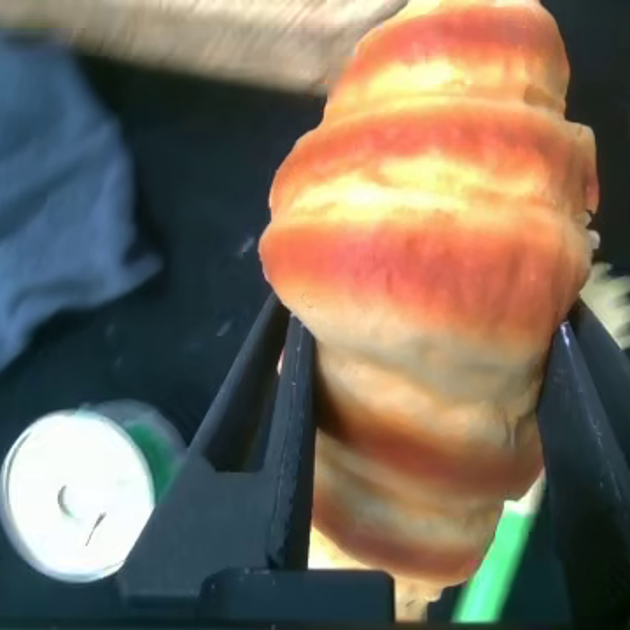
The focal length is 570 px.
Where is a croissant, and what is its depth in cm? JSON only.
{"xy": [424, 245], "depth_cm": 9.0}
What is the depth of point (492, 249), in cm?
9.1
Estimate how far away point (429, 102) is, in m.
0.10
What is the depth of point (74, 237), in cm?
23.8
